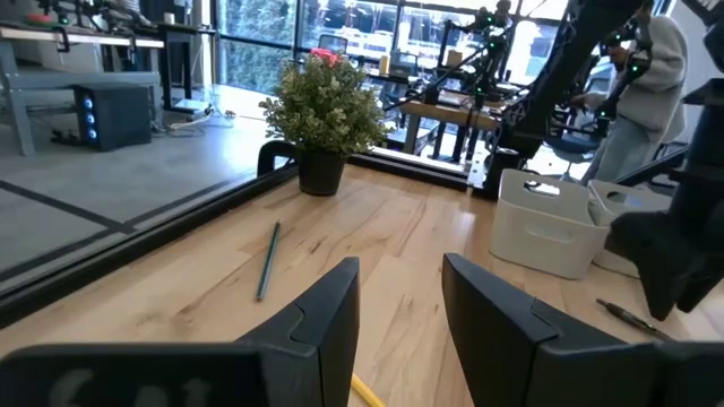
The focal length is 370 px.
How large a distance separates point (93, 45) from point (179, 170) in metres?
1.486

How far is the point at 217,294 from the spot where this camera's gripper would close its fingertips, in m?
0.297

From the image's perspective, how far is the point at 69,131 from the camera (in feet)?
11.185

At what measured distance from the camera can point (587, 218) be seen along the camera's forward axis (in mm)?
564

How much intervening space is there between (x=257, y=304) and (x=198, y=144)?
390.2 centimetres

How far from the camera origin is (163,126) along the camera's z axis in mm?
3980

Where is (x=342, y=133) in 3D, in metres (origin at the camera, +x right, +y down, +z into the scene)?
(-0.034, -0.105, 0.523)

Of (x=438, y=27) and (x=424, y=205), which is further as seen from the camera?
(x=438, y=27)

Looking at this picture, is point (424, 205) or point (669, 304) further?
point (424, 205)

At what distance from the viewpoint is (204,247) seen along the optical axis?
16.72 inches

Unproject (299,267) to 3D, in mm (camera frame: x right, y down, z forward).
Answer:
(-76, 68, 417)

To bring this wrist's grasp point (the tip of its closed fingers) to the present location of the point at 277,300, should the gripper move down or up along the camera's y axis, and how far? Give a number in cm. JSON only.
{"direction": "down", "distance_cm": 7.2}

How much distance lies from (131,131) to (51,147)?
61.7 centimetres

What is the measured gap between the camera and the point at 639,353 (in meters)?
0.038

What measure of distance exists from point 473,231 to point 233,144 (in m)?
3.817

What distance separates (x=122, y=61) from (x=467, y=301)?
14.849 ft

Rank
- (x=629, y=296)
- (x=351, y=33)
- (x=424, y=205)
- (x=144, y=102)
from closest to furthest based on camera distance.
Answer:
(x=629, y=296)
(x=424, y=205)
(x=144, y=102)
(x=351, y=33)

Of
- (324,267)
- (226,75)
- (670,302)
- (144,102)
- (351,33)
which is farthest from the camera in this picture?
(226,75)

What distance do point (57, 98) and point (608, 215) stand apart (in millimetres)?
4436

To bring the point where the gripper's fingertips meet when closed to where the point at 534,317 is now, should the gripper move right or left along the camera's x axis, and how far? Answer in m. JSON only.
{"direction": "right", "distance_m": 0.021}

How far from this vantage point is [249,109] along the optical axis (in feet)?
15.255

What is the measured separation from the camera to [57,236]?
6.557 feet

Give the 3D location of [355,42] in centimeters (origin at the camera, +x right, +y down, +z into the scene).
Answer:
(-10.7, -177.3, 392.8)

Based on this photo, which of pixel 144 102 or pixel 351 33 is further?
pixel 351 33

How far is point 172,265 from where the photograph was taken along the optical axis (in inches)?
15.15

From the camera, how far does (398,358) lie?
0.315 meters

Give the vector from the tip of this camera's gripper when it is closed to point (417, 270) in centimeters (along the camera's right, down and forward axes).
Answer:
(5.3, 5.8, 33.6)
